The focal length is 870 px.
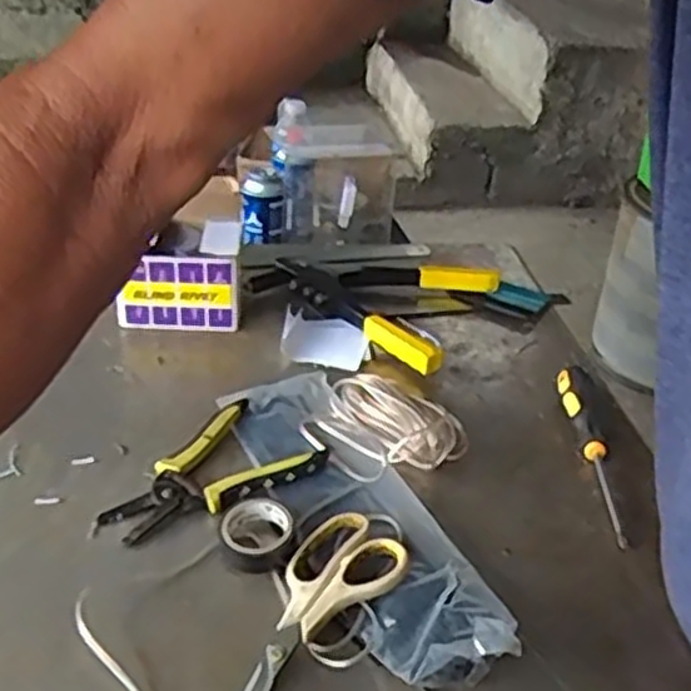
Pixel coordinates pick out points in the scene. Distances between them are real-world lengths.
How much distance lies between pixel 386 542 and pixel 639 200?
1782mm

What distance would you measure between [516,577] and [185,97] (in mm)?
427

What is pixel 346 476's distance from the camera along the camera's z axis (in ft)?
2.191

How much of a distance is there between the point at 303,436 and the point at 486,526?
165 millimetres

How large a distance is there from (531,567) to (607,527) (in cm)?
7.9

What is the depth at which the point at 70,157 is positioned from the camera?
308 millimetres

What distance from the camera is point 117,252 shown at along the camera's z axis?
1.094 ft

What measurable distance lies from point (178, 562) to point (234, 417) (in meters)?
0.156

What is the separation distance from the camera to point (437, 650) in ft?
1.636

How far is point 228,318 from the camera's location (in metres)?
0.851

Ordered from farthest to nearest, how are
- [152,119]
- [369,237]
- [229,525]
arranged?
[369,237], [229,525], [152,119]

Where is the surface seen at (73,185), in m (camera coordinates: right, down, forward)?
(-0.095, -0.056, 0.312)

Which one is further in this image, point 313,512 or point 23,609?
point 313,512

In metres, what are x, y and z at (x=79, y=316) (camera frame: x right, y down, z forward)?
(-0.100, -0.011, 0.332)

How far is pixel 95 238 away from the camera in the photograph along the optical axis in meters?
0.323

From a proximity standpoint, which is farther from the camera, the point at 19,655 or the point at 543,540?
the point at 543,540

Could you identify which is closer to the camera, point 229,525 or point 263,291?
point 229,525

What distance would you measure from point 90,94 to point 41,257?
58 mm

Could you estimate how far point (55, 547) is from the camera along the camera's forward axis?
0.607 meters

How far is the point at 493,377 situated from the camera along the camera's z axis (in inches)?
33.46

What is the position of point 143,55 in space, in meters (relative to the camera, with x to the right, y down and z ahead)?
(-0.067, -0.096, 0.294)

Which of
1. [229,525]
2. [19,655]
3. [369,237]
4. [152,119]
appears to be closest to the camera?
[152,119]

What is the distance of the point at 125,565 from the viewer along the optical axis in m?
0.586
